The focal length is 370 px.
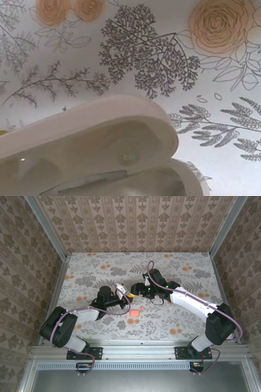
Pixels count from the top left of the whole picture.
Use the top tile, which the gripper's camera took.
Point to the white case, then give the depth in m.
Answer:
[85,169], 0.095 m

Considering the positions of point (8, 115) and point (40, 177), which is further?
point (8, 115)

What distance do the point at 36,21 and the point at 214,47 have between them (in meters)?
0.165

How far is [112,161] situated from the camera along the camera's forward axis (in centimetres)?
9.5

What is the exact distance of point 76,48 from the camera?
0.302 metres

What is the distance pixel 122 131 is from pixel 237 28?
17.1 cm

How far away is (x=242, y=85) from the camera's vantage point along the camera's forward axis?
23.6 cm

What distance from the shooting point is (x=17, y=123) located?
338 millimetres

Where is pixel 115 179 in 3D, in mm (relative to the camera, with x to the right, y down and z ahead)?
(-4, 22, 99)

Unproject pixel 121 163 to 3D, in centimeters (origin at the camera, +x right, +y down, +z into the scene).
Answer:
(-0.3, 1.7, 9.5)

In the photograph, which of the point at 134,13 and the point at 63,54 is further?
the point at 63,54

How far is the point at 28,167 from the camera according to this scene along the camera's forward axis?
9.2cm

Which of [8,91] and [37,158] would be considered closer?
[37,158]

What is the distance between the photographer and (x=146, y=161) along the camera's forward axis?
95 millimetres

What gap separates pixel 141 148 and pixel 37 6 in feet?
0.874

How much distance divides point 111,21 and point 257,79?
11.5cm

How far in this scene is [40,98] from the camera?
32.2 centimetres

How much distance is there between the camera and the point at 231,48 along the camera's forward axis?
0.240m
